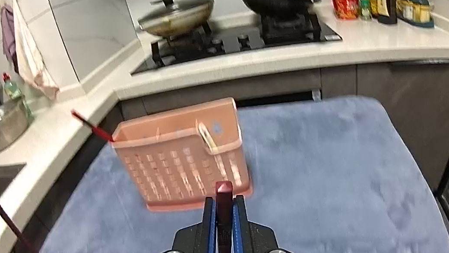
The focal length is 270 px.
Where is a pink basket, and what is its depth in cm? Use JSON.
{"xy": [175, 154], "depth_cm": 37.1}
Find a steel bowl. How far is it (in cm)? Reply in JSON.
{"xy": [2, 127], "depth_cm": 68.5}
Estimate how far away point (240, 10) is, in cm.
121.5
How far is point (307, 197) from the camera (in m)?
0.398
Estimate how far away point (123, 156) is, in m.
0.382
